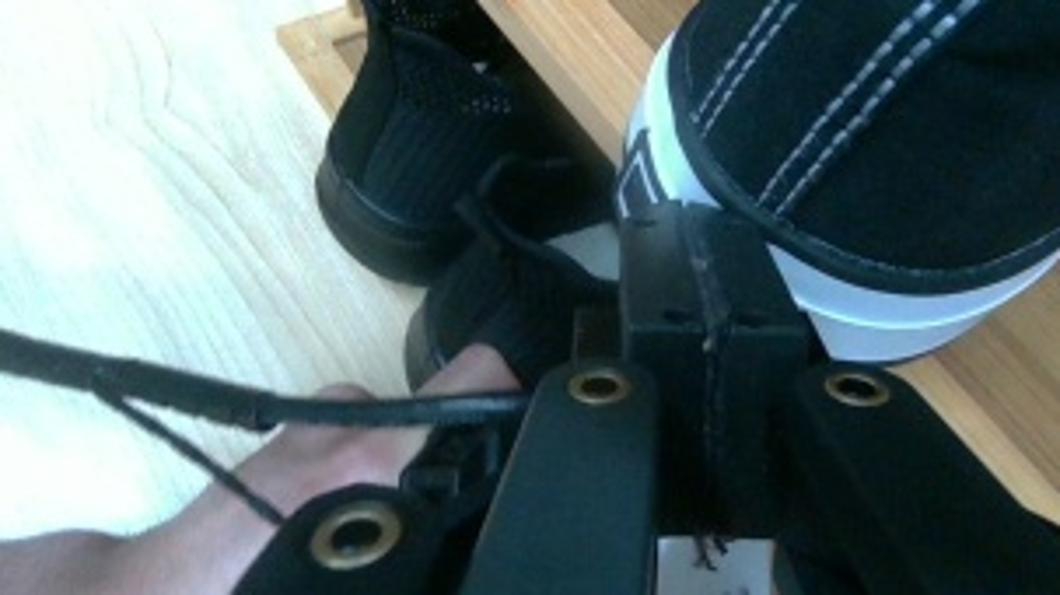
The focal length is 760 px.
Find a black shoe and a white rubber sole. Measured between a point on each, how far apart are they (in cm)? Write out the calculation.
Black shoe: pixel (512, 288), depth ≈ 21.6 cm
White rubber sole: pixel (879, 327), depth ≈ 12.4 cm
Gap in the image plane ≈ 7.1 cm
Depth gap = 21.6 − 12.4 = 9.2 cm
Distance = √(gap in the image plane² + depth gap²) = √(7.1² + 9.2²) = 11.6 cm
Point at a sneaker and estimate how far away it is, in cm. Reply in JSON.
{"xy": [956, 162], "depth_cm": 10.5}
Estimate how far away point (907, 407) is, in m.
0.07
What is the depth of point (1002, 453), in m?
0.13
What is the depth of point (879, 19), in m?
0.10
